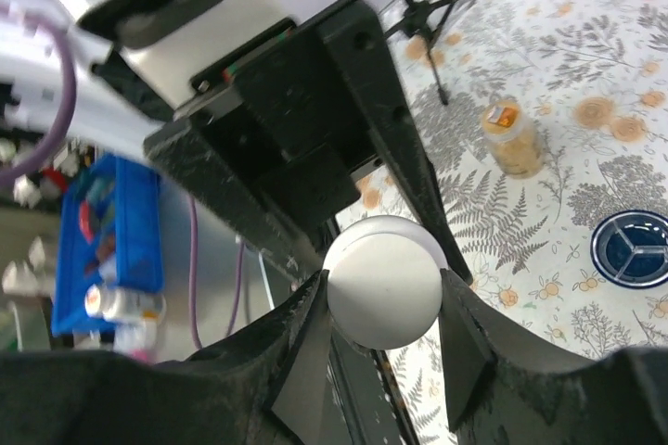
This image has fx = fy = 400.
Between the round white cap @ (385, 275) and the white bottle @ (120, 305), the one more in the foreground is the round white cap.
The white bottle @ (120, 305) is approximately 5.3 cm in width.
